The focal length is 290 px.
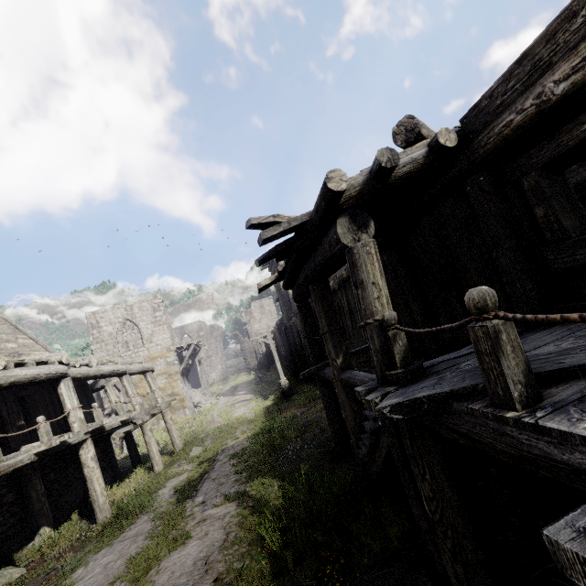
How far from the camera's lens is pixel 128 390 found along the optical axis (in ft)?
44.8

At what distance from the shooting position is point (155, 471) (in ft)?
42.8

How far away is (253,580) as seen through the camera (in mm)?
3990

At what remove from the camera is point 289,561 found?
13.4 feet

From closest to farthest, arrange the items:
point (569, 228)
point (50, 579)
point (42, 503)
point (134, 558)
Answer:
point (569, 228) < point (134, 558) < point (50, 579) < point (42, 503)

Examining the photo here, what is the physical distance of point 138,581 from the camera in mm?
4883

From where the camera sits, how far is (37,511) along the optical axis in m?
9.08

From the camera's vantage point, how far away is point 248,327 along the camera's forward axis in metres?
51.5

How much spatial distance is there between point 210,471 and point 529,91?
1182 centimetres

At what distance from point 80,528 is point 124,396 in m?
15.6

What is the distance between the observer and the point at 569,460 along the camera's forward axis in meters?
1.45

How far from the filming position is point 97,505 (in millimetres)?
8938

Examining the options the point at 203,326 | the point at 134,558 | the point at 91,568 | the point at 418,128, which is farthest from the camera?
the point at 203,326

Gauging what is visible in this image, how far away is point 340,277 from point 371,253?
6842 millimetres

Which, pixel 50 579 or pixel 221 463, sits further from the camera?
pixel 221 463

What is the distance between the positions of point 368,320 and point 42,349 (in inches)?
587

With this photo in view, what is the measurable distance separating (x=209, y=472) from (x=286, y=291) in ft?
52.6

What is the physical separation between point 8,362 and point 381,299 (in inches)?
409

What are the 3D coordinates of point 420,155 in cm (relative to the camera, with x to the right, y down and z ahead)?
(184, -198, 421)

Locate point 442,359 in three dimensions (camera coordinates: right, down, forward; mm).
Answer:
(1866, 827, 3652)

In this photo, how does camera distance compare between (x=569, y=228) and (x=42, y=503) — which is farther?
(x=42, y=503)

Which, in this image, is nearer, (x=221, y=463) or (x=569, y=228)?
(x=569, y=228)

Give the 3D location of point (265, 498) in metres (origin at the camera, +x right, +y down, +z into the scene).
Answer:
(-0.60, 4.44, 6.33)
